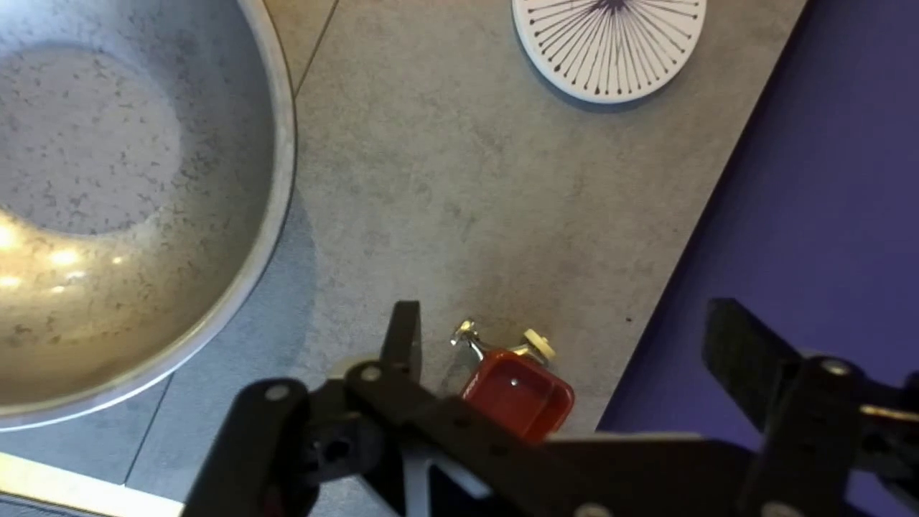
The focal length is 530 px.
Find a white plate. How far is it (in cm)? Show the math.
Pixel: (611, 54)
Edge pixels: (525, 52), (692, 52)
Apparent span = 692 − 525 = 167 px
Physical span ≈ 8.9 cm
Depth = focal length × physical span ÷ apparent span = 530 × 8.9 ÷ 167 = 28.2 cm
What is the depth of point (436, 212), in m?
0.270
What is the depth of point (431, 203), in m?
0.269
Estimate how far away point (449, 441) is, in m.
0.087
